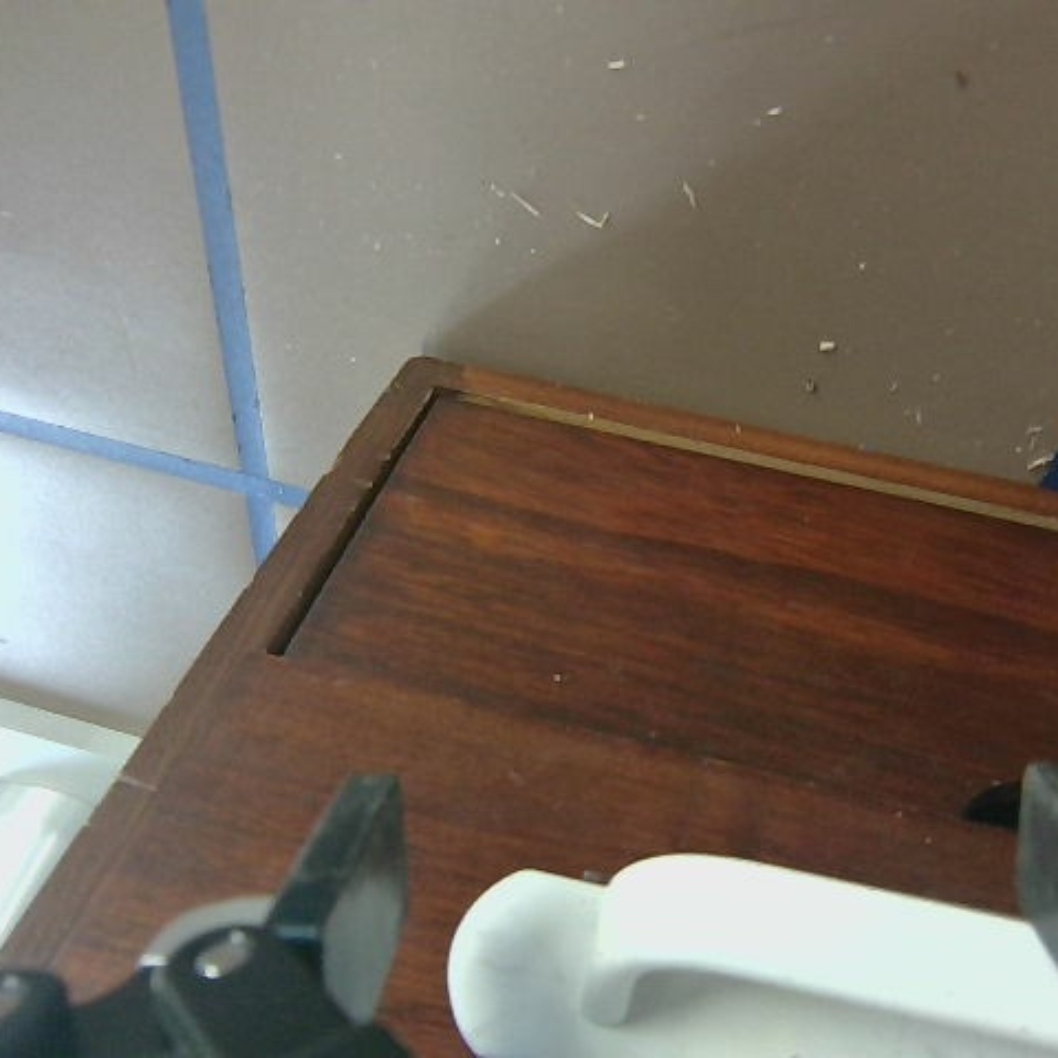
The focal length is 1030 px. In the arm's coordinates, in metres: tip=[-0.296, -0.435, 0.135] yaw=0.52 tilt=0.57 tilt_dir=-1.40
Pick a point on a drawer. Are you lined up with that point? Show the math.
Drawer: pixel (754, 642)
Where the gripper would land: (808, 311)
Error right in the picture ≈ 0.000 m
Error up in the picture ≈ -0.040 m
Picture right, in the arm's axes = (cos(yaw), sin(yaw)) = (cos(0.52), sin(0.52)) = (0.868, 0.497)
Picture up, in the arm's axes = (-sin(yaw), cos(yaw)) = (-0.497, 0.868)
Move = error right * picture right + error up * picture up = 0.000 * (0.868, 0.497) + (-0.040) * (-0.497, 0.868) = (0.020, -0.035) m
Goal = tip + move = (-0.296, -0.435) + (0.020, -0.035) = (-0.276, -0.470) m
Length of the move = sqrt(0.020^2 + (-0.035)^2) = 0.040 m
Lined up (within 0.02 m)? 0.040 >= 0.02, so no
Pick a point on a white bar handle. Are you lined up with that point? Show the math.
White bar handle: pixel (794, 946)
Where the gripper would land: (808, 311)
Error right in the picture ≈ 0.017 m
Error up in the picture ≈ -0.048 m
Picture right, in the arm's axes = (cos(yaw), sin(yaw)) = (cos(0.52), sin(0.52)) = (0.868, 0.497)
Picture up, in the arm's axes = (-sin(yaw), cos(yaw)) = (-0.497, 0.868)
Move = error right * picture right + error up * picture up = 0.017 * (0.868, 0.497) + (-0.048) * (-0.497, 0.868) = (0.039, -0.033) m
Goal = tip + move = (-0.296, -0.435) + (0.039, -0.033) = (-0.257, -0.468) m
Length of the move = sqrt(0.039^2 + (-0.033)^2) = 0.051 m
Lined up (within 0.02 m)? 0.051 >= 0.02, so no
